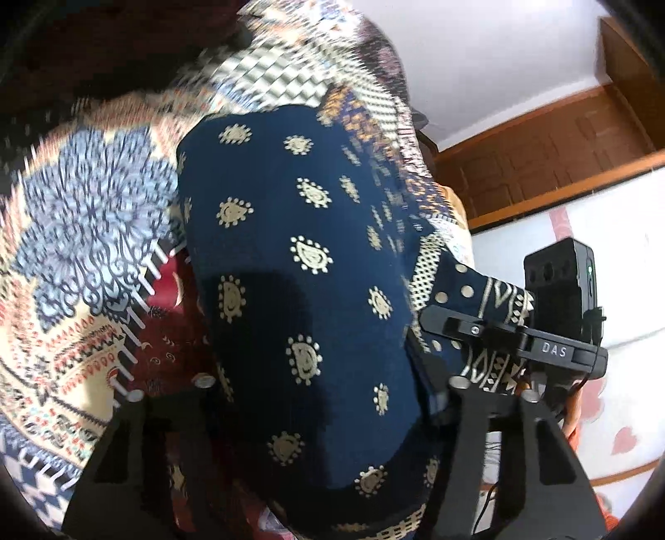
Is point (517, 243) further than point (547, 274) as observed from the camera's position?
Yes

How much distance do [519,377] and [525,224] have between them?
1.180 metres

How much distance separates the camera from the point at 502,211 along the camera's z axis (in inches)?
40.62

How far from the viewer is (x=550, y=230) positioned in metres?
0.855

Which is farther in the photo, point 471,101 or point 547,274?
point 471,101

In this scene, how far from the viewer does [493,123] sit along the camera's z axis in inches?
60.78

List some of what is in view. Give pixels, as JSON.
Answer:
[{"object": "folded navy garment", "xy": [299, 266]}, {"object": "patchwork bedspread", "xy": [87, 233]}]

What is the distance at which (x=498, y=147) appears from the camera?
1531 millimetres

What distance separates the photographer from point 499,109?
144.4cm

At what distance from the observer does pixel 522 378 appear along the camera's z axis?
0.129m

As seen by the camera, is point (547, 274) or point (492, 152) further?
point (492, 152)

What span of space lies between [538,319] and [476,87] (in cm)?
193.2

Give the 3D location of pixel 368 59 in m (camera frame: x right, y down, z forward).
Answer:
(0.085, -0.491, 0.446)

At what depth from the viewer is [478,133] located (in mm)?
1665

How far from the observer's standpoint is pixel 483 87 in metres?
1.244

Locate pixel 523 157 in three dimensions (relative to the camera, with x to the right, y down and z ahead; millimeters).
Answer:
(1423, -824, 1375)

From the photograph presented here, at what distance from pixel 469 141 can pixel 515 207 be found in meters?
1.119

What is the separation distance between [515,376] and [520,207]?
1184 millimetres
